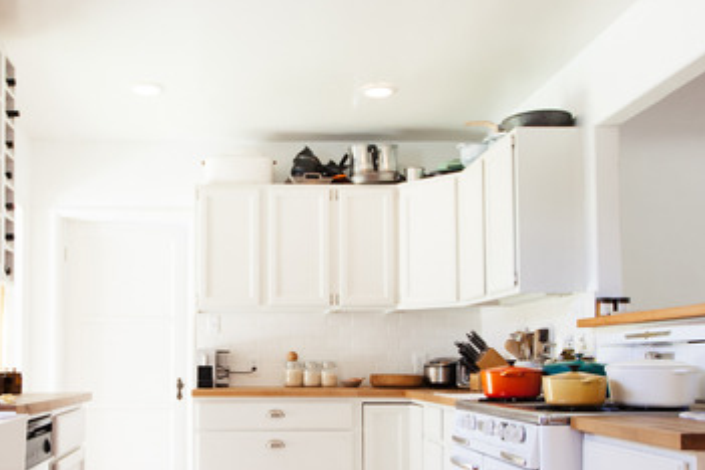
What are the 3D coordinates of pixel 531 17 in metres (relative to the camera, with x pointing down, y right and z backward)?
(-0.90, 0.72, -3.47)

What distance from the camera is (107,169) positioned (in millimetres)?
4798

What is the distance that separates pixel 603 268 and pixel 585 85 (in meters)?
0.86

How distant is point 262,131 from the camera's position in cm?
484

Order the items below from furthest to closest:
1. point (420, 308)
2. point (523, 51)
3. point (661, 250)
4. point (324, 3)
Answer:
1. point (661, 250)
2. point (420, 308)
3. point (523, 51)
4. point (324, 3)

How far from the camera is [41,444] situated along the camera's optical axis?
236 cm

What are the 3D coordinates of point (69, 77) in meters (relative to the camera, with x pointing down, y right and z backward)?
(-0.81, -1.46, -3.77)

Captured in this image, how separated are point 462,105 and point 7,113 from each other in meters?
2.55

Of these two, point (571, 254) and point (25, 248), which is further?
point (25, 248)

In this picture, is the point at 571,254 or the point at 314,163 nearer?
the point at 571,254

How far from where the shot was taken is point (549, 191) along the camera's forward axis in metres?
3.72

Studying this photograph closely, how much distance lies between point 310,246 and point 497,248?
1166 millimetres

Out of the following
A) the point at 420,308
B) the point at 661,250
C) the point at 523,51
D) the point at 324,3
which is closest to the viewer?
the point at 324,3

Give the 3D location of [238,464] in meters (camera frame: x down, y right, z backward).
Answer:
(1.30, -0.65, -4.06)

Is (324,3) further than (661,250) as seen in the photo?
No

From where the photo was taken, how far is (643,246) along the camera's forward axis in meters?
5.65

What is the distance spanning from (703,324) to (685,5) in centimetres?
114

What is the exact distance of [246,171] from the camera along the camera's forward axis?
4.59 meters

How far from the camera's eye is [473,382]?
400 centimetres

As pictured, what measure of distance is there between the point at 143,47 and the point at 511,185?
1838 mm

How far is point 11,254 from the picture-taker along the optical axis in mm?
3337

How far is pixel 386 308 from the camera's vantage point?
4.65 metres

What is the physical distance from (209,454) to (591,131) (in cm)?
253
